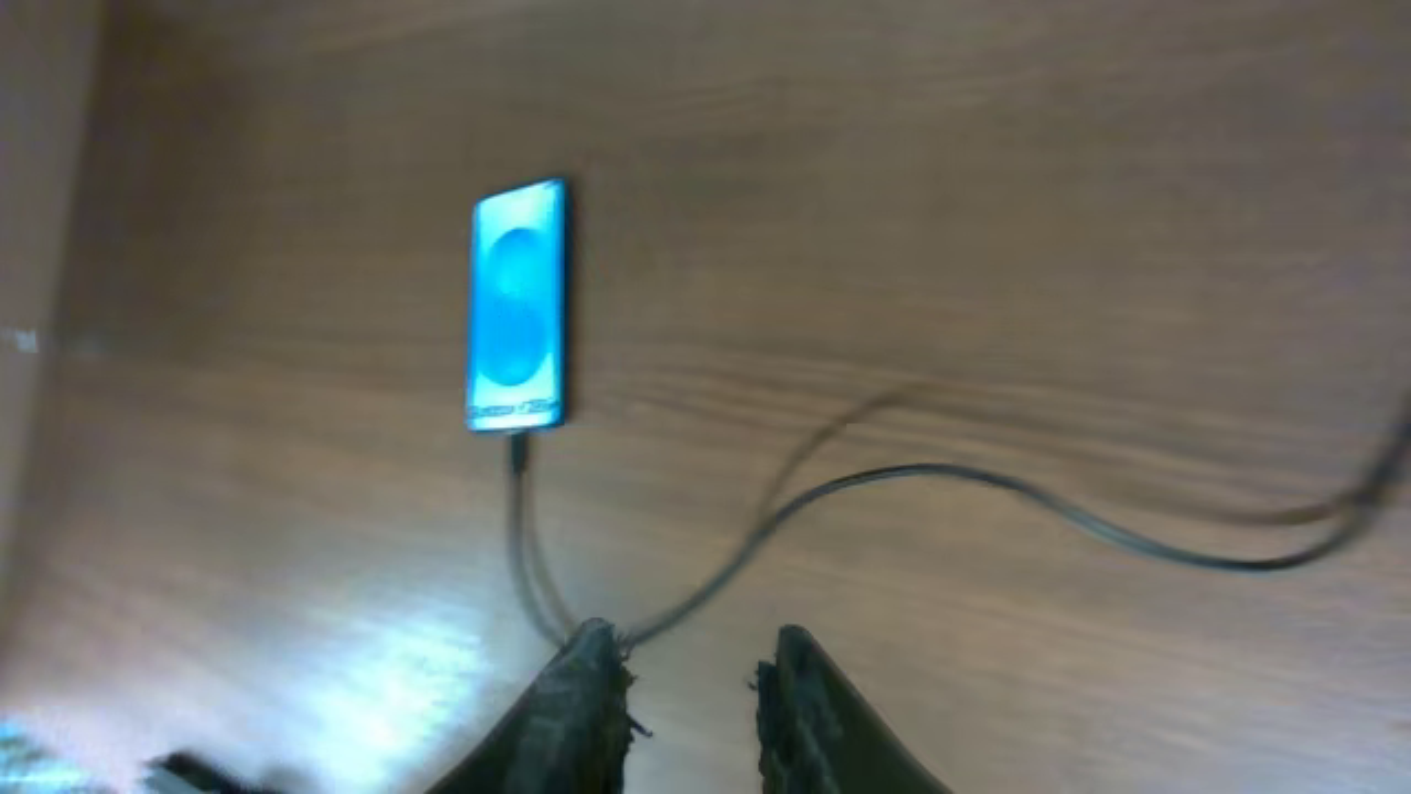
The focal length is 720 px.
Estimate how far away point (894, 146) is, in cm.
36.4
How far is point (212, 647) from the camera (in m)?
0.570
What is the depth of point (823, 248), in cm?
37.5
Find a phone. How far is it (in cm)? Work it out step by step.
Position in the image: (516, 378)
Opposite edges: (515, 429), (519, 189)
Size in pixels = √((519 − 515)² + (429 − 189)²) = 240 px
Physical size ≈ 15.6 cm
Distance from the camera = focal length × physical size ÷ size in pixels = 720 × 15.6 ÷ 240 = 46.8 cm
